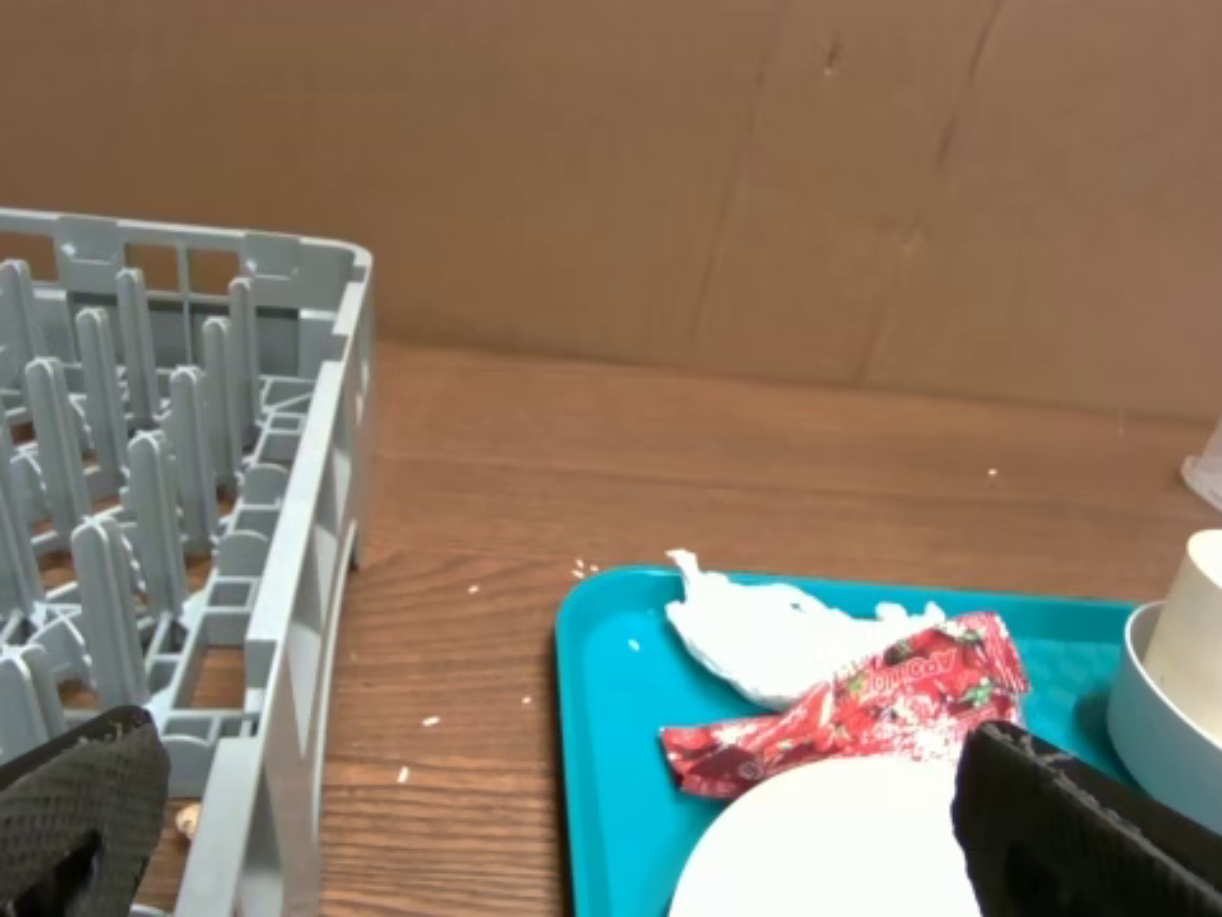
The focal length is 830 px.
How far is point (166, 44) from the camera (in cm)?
50.3
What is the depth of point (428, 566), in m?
0.390
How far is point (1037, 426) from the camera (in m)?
0.634
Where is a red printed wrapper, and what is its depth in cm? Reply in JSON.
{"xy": [922, 691], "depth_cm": 30.7}
